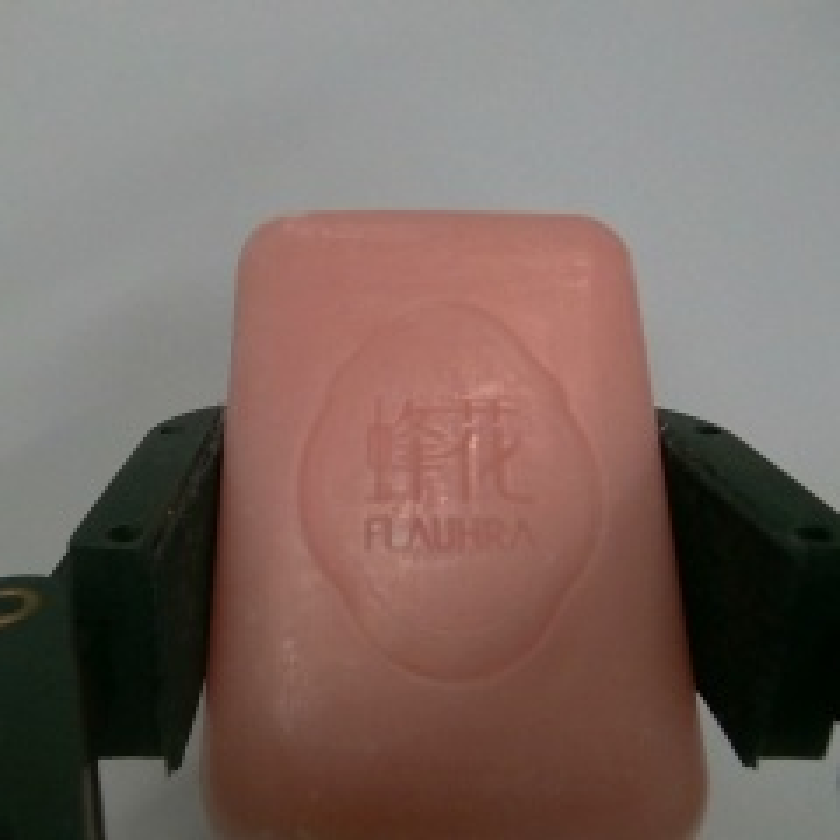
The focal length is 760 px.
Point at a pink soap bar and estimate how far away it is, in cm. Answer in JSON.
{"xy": [449, 691], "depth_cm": 7.4}
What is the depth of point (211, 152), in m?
0.17
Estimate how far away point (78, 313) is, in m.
0.15
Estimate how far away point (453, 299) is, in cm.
8.7
